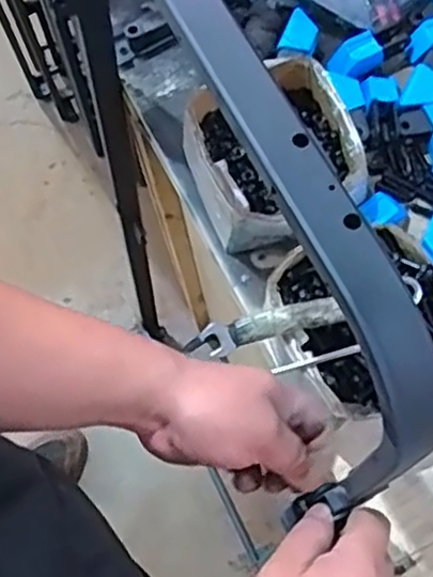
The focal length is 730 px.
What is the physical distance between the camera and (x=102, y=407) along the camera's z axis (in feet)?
1.414

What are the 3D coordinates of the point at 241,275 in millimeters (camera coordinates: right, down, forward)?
(24, -13, 692)

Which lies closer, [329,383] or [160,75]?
[329,383]

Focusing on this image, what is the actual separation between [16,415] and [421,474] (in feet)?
1.165

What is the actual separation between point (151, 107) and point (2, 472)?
494mm

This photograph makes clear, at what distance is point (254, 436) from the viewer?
17.25 inches

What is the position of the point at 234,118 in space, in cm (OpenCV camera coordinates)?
(0.9, -8.7, 37.1)

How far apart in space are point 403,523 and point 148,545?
848mm

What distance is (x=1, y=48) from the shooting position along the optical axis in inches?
66.81

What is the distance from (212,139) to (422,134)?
0.678 feet

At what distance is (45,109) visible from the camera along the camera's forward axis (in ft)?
5.432

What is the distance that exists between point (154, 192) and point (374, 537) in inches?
23.92

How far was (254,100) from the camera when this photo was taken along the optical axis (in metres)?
0.369

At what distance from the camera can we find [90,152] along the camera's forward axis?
5.460 ft

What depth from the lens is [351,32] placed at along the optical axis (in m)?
0.754

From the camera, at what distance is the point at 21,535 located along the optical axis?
32.4 centimetres

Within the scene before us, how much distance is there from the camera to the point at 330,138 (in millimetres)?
693

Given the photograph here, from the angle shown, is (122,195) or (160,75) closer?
(160,75)

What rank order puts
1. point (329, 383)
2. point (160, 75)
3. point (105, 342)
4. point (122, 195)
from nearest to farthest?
point (105, 342)
point (329, 383)
point (160, 75)
point (122, 195)

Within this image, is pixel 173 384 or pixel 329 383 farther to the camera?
pixel 329 383

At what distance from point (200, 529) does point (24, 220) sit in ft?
2.365

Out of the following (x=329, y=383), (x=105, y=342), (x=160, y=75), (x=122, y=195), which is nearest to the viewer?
(x=105, y=342)

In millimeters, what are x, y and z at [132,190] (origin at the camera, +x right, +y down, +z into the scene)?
(-111, -130, 975)
